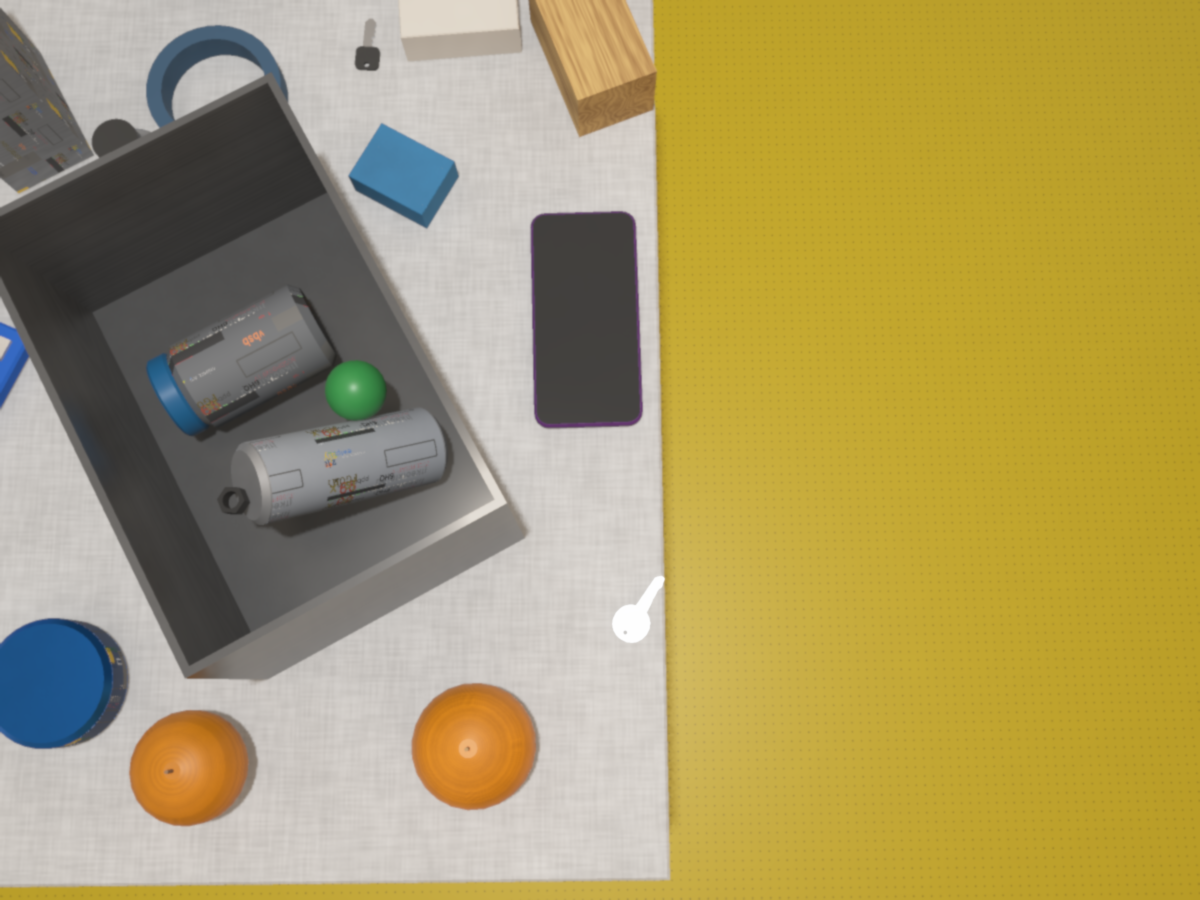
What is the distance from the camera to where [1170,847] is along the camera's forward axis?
5.245 ft

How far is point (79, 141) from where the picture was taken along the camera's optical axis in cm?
88.3

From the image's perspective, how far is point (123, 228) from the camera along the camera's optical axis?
801 mm

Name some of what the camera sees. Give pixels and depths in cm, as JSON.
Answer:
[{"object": "jar", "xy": [241, 361], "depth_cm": 81.1}, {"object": "block", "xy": [404, 175], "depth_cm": 87.6}]

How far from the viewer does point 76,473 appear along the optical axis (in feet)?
2.832

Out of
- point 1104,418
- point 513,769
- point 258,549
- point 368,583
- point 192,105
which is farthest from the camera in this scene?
point 1104,418

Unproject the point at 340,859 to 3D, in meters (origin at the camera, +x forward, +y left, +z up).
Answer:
(0.814, 0.173, -0.273)

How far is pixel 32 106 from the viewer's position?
32.39 inches

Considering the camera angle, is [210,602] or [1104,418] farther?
[1104,418]

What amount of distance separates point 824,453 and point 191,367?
3.490ft

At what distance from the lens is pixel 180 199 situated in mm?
805

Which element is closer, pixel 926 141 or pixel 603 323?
pixel 603 323

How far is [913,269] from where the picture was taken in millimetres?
1747

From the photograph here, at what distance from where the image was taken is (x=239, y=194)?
2.749ft

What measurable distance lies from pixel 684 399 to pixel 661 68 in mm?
502

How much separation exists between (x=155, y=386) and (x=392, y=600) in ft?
0.695

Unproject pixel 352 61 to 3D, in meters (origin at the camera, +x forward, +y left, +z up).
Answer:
(0.923, 0.187, 0.293)

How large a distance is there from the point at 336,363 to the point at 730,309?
94.9 centimetres
